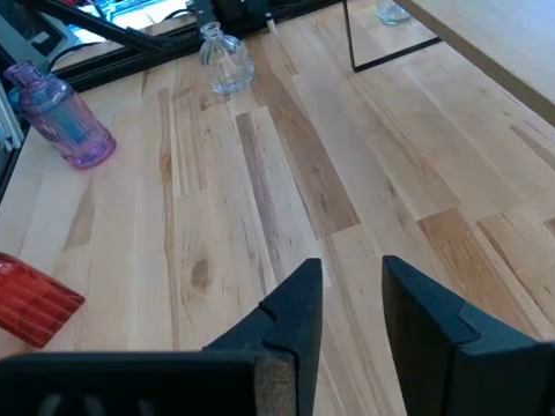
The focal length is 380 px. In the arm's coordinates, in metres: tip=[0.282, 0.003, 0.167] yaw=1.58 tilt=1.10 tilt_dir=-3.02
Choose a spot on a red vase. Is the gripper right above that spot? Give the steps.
Red vase: pixel (7, 292)
Where the gripper would land: below the picture
Error right in the picture ≈ -0.288 m
Error up in the picture ≈ 0.088 m
Picture right, in the arm's axes = (cos(yaw), sin(yaw)) = (cos(1.58), sin(1.58)) = (-0.009, 1.000)
Picture up, in the arm's axes = (-sin(yaw), cos(yaw)) = (-1.000, -0.009)
Move = error right * picture right + error up * picture up = -0.288 * (-0.009, 1.000) + 0.088 * (-1.000, -0.009) = (-0.085, -0.289) m
Goal = tip + move = (0.282, 0.003) + (-0.085, -0.289) = (0.197, -0.286) m
Length of the move = sqrt((-0.085)^2 + (-0.289)^2) = 0.301 m
Lined up (within 0.02 m)? 0.301 >= 0.02, so no
